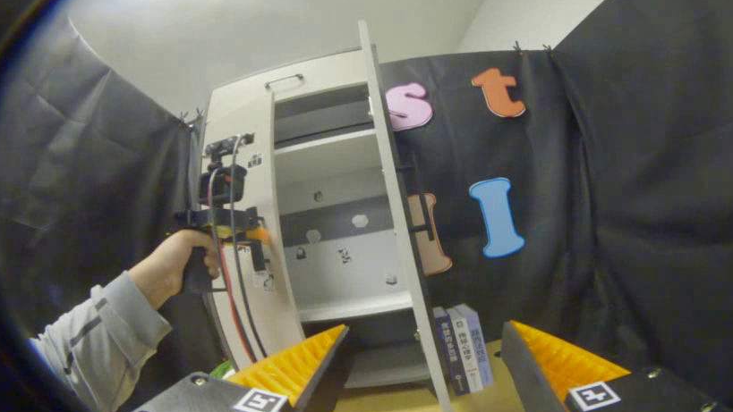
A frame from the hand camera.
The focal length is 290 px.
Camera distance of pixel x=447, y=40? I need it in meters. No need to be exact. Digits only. 2.37
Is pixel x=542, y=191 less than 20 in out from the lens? nope
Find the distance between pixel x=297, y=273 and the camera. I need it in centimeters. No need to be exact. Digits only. 96
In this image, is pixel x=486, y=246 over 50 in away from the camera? nope
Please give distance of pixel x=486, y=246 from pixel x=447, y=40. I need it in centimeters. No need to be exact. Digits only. 253
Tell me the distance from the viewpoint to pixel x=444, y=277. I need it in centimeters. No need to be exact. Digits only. 97
